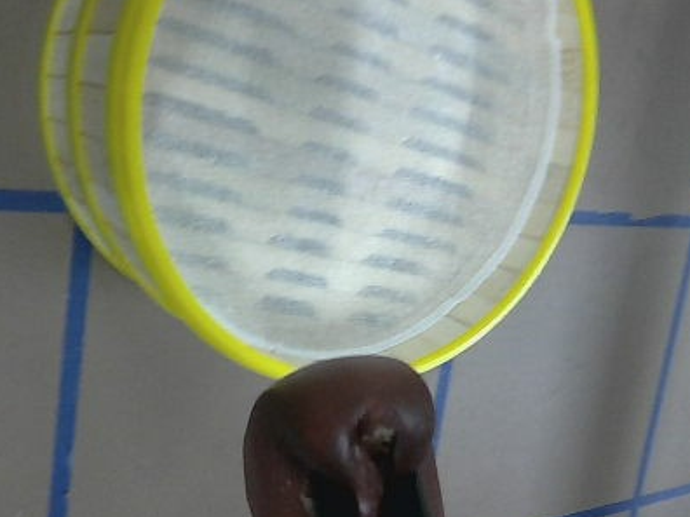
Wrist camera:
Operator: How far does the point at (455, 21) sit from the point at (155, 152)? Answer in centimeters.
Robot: 14.8 cm.
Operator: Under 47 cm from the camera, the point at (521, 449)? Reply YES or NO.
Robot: NO.
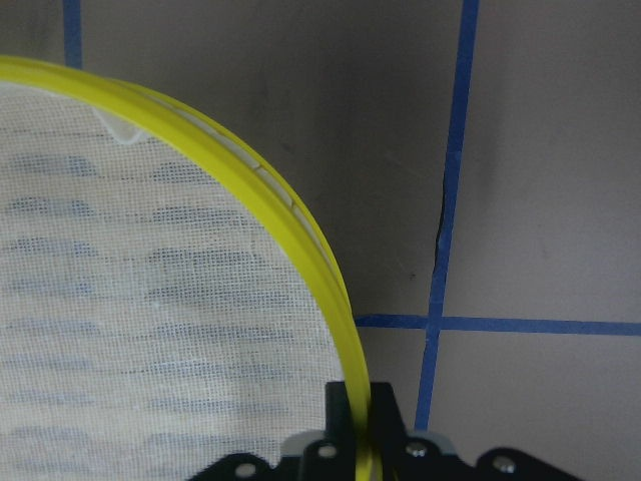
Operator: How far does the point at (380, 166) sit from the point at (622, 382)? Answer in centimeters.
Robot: 24.7 cm.
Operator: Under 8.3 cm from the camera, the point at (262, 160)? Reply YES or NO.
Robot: NO.
